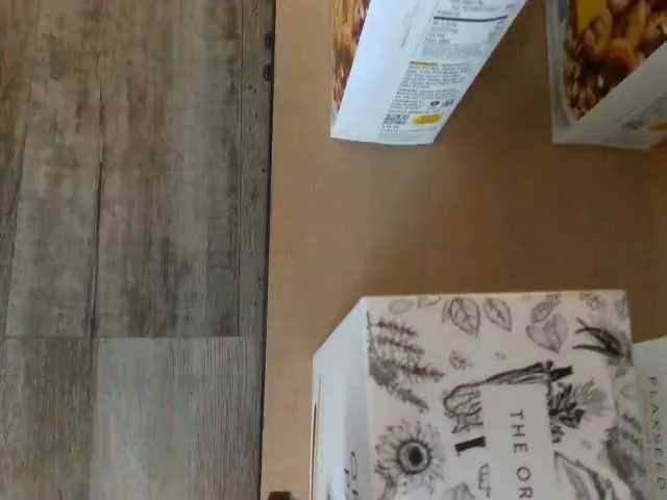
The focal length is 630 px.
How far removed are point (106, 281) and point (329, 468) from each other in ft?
0.79

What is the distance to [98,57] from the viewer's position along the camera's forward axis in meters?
0.42

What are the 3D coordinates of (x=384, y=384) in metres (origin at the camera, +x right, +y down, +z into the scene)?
(0.009, 0.027, 0.139)

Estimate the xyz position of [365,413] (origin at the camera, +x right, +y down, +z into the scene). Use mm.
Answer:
(5, 34, 142)

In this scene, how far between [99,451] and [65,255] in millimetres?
119

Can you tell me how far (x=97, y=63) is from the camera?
16.47 inches

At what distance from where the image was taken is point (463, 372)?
14.0cm

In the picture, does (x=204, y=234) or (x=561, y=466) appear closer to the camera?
(x=561, y=466)

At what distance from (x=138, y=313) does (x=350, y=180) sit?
156 mm

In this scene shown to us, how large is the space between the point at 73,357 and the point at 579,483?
1.045 ft

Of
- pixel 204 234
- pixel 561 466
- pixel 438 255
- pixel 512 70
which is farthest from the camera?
pixel 204 234

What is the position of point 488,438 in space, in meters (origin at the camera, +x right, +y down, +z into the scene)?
(0.032, 0.038, 0.136)

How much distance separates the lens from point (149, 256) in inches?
15.50

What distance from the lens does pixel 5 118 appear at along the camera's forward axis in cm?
40.2

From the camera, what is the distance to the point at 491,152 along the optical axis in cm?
35.6

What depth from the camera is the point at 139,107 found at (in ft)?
1.36

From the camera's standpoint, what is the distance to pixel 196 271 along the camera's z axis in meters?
0.40

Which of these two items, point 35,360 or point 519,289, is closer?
point 519,289

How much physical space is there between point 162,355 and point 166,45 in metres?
0.21

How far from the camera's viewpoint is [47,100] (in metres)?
0.41

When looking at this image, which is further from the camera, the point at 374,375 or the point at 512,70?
the point at 512,70

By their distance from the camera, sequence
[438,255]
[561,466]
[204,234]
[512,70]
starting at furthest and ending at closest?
1. [204,234]
2. [512,70]
3. [438,255]
4. [561,466]
